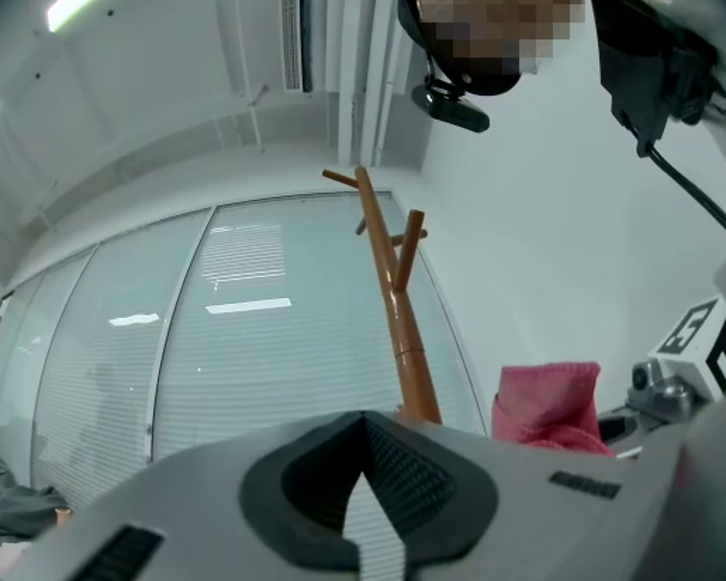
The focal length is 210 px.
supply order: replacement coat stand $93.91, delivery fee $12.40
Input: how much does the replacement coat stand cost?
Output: it costs $93.91
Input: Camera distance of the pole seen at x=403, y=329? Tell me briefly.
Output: Roughly 21.0 centimeters from the viewpoint.
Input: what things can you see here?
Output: coat rack, pink cloth, glass panels, ceiling light, gripper
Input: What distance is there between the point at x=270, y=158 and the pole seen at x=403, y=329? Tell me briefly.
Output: Estimated: 168.5 centimeters.
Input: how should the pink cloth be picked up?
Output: pinch a loose fold near its top edge and lift it gently.
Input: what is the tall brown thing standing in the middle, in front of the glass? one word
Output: rack
